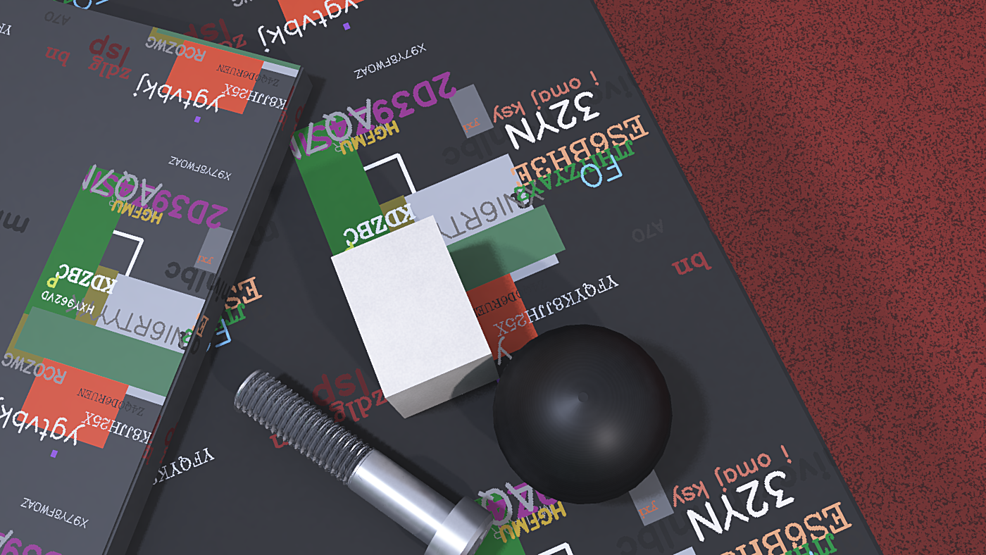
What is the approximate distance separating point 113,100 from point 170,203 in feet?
0.16

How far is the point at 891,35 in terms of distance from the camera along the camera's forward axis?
45.67 inches

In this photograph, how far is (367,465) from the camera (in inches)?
13.41

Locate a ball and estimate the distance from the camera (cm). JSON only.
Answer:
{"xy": [582, 414], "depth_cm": 30.4}

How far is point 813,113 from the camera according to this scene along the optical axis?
3.739 ft

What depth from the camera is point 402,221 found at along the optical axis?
38.6 centimetres

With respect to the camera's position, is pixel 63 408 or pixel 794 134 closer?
pixel 63 408

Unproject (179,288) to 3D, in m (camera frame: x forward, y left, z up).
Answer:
(0.367, 0.111, -0.004)

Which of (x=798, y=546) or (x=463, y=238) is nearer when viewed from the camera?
(x=798, y=546)

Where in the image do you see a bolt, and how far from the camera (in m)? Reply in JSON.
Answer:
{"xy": [365, 469], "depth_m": 0.340}

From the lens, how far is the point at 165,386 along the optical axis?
35.8 centimetres

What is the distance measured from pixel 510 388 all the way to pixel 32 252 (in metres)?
0.18

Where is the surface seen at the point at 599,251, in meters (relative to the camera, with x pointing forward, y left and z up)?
(0.377, -0.039, 0.009)

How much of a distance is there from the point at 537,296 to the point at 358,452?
3.33 inches

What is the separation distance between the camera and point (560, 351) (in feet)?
1.03

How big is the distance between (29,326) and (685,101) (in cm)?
89.7

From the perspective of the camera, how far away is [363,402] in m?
0.37

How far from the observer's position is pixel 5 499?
1.148 feet

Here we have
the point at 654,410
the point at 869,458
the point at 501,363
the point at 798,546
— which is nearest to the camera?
the point at 654,410
